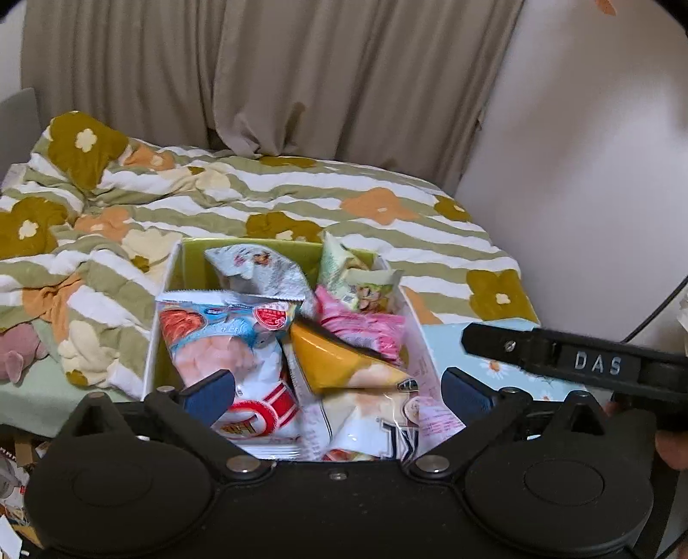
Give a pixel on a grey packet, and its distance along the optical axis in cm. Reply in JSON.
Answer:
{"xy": [263, 270], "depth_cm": 28.2}

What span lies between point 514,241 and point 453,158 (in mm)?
552

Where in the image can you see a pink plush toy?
(17, 348)

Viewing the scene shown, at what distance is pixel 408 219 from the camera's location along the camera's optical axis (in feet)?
3.597

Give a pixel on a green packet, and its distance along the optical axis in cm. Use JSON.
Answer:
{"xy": [361, 278], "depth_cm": 33.2}

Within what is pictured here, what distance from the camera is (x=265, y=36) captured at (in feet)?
2.880

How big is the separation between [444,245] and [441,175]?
27.97 inches

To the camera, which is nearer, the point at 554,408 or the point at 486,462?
the point at 486,462

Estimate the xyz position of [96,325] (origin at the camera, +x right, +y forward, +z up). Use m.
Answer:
(-0.468, 0.489, -0.053)

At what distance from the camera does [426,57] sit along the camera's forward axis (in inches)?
41.89

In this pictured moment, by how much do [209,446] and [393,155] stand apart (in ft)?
5.152

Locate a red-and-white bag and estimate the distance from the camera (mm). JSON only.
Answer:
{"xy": [223, 344], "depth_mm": 188}

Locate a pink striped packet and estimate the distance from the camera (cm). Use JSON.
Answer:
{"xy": [366, 329], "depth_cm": 27.2}

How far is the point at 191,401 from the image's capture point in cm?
10.1

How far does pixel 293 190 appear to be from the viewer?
3.436ft

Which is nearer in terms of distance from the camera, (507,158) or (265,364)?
(265,364)

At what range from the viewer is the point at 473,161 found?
1413 mm

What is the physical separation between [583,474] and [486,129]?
5.431 feet

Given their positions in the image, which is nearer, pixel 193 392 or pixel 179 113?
pixel 193 392

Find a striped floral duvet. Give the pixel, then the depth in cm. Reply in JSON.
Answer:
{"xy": [301, 192], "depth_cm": 104.9}

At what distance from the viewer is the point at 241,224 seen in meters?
0.870

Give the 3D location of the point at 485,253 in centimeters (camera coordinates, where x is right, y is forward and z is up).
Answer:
(53.5, 106.9, 16.3)

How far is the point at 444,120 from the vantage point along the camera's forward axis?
1.320 m
